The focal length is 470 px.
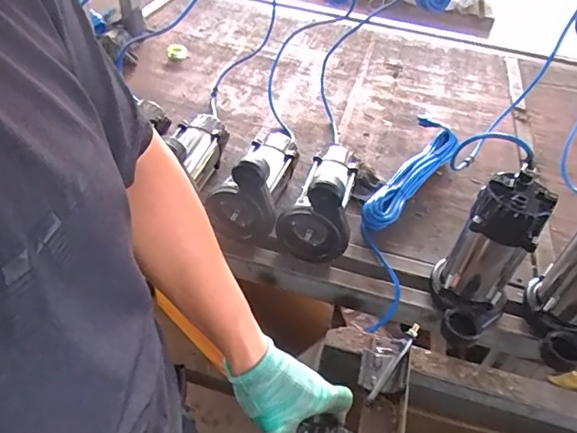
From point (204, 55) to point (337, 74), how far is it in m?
0.369

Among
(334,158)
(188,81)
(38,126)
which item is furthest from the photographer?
(188,81)

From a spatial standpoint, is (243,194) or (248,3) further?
(248,3)

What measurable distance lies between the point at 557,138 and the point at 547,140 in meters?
0.021

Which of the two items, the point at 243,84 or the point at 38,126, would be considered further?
the point at 243,84

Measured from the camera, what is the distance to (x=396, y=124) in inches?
44.59

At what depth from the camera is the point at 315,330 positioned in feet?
4.286

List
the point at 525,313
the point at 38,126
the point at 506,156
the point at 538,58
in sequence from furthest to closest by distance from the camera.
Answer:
the point at 538,58
the point at 506,156
the point at 525,313
the point at 38,126

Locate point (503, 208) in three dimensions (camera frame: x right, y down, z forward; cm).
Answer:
(28.2, -1.0, 61.6)

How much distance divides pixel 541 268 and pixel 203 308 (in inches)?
26.63

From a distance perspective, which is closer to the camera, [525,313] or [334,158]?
[525,313]

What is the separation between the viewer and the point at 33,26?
0.836 ft

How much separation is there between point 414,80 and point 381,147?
13.84 inches

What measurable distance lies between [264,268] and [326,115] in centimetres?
49.8

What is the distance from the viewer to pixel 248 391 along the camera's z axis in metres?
0.471

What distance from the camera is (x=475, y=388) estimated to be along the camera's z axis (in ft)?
2.185

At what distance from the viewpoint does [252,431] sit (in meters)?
1.289

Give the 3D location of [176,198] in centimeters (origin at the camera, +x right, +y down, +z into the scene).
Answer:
(-10.8, -1.7, 45.3)

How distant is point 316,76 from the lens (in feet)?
4.091

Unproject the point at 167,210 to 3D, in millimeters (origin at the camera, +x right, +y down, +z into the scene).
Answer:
(-116, -5, 452)

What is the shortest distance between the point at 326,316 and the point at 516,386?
63.8 cm

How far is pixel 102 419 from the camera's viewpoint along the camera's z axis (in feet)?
0.983

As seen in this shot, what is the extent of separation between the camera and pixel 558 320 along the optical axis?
2.322 ft
